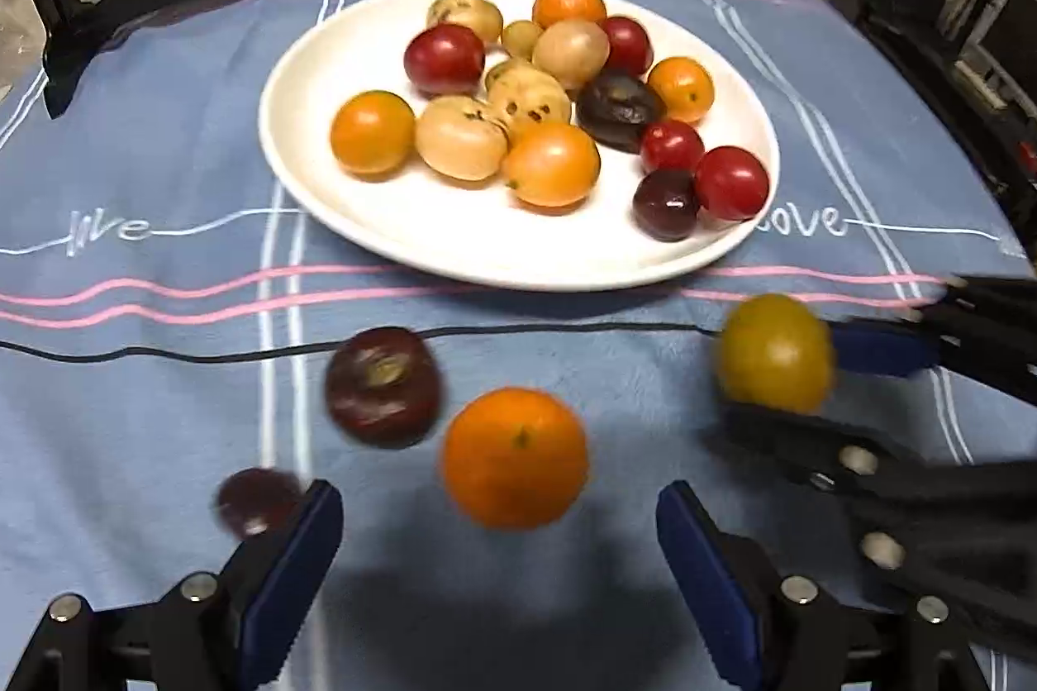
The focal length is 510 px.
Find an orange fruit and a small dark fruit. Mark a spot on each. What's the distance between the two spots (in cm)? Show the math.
Orange fruit: at (513, 452), depth ≈ 13.8 cm
Small dark fruit: at (380, 384), depth ≈ 16.0 cm
Difference across the image ≈ 4.5 cm
Depth difference = 16.0 − 13.8 = 2.2 cm
Straight-line distance = √(difference across the image² + depth difference²) = √(4.5² + 2.2²) = 5.0 cm
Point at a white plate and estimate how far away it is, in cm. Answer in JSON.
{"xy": [477, 235], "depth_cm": 20.2}
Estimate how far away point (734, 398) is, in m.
0.141
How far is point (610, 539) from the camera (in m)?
0.159
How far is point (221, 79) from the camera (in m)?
0.256
